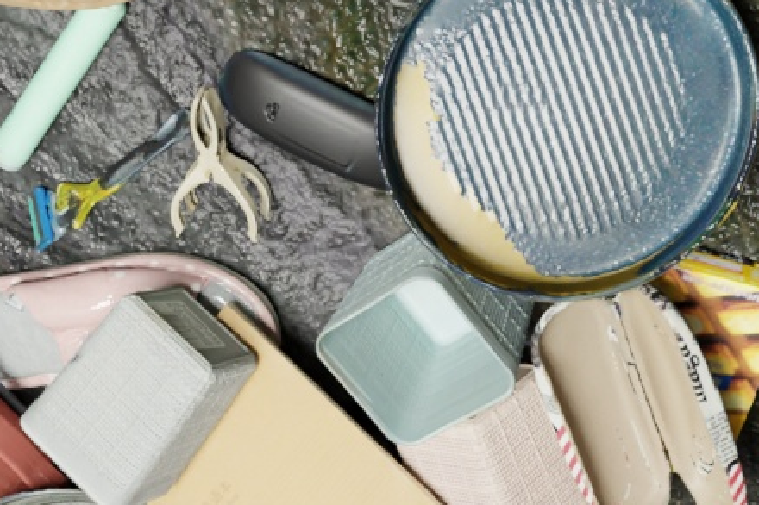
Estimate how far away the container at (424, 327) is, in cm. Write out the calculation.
Opposite edges: (491, 286), (393, 442)
True span ≈ 10.9 cm
Span in pixels = sqrt((491 - 393)^2 + (442 - 286)^2) = 184 px
Focal length ≈ 1580 px
Depth = focal length * true span / span in pixels = 1580 * 10.9 / 184 = 93.6 cm
